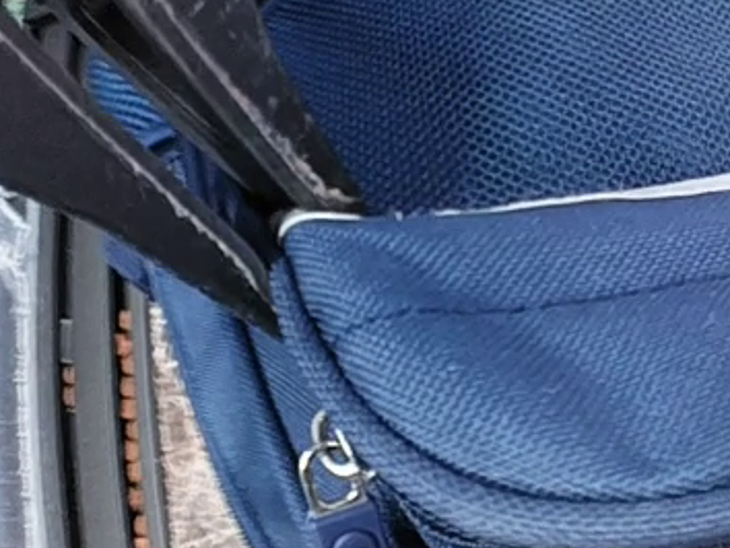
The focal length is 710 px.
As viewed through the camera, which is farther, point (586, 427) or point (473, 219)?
point (473, 219)

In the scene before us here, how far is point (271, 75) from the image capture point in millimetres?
81

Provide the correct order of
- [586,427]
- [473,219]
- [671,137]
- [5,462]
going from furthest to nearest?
[5,462], [671,137], [473,219], [586,427]

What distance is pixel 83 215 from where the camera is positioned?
7.4cm

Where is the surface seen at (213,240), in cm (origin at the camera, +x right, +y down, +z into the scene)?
(-1.8, -0.4, 8.4)

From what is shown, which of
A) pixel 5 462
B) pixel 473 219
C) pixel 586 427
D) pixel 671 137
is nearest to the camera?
pixel 586 427

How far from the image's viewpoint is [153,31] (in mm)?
74

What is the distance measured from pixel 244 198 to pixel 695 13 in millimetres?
99

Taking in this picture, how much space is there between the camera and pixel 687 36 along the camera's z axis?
0.413 ft

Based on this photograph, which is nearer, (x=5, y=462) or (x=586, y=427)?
(x=586, y=427)

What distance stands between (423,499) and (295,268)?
3.3 centimetres

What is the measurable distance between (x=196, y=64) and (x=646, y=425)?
62 millimetres

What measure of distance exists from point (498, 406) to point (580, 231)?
2.9cm

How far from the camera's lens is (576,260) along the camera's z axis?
80 mm

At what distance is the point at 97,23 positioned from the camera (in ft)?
0.34

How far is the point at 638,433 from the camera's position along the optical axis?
6.2cm

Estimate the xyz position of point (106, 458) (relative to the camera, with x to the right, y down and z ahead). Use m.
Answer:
(-0.099, 0.070, 0.252)

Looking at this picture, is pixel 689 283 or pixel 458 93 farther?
pixel 458 93

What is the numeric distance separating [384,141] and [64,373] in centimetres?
19.5

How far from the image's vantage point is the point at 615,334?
0.07 meters

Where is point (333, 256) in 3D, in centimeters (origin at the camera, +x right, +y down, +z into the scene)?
(-0.4, -0.2, 8.3)

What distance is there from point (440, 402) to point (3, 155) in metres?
0.05

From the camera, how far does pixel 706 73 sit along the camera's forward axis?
0.402 feet
